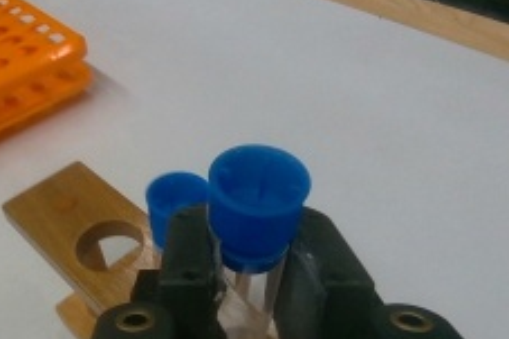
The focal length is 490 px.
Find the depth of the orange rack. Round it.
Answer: 0.34 m
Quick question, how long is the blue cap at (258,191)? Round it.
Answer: 0.02 m
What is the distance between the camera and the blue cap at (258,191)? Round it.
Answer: 0.07 m
